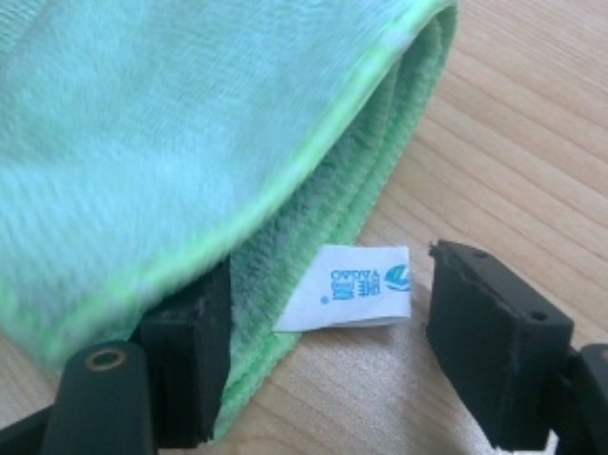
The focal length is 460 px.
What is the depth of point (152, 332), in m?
0.06
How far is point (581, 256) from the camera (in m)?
0.12
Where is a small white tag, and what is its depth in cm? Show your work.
Position in the image: (353, 288)
Edges: (296, 288), (409, 288)
Span in pixels = 409 - 296 = 113 px
Real span: about 2.4 cm
Distance from the camera = focal length * real span / span in pixels = 460 * 2.4 / 113 = 9.8 cm
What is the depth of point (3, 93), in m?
0.12
